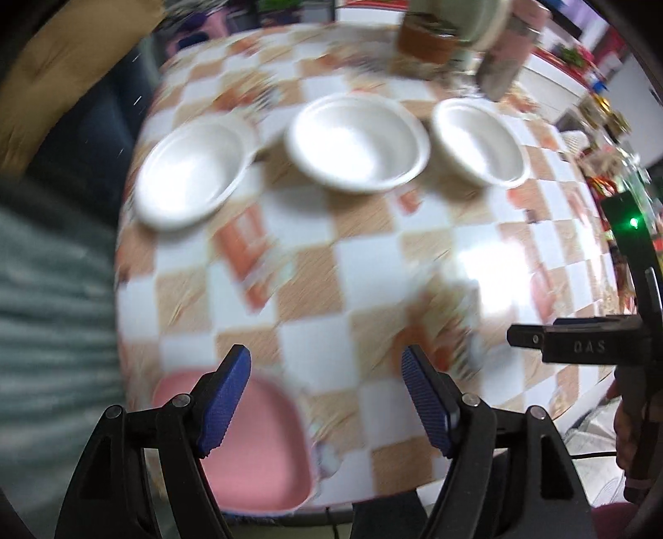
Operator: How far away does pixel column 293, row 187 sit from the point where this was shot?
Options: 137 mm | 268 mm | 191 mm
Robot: 268 mm
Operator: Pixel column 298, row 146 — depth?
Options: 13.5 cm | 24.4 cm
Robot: 24.4 cm
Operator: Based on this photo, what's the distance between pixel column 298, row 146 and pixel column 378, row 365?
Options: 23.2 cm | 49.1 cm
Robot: 23.2 cm
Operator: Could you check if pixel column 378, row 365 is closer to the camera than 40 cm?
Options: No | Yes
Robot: Yes
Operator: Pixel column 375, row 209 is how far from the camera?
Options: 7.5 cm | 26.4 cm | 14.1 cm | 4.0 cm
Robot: 26.4 cm
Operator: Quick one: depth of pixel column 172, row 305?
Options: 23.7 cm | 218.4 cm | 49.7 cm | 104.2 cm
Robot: 23.7 cm
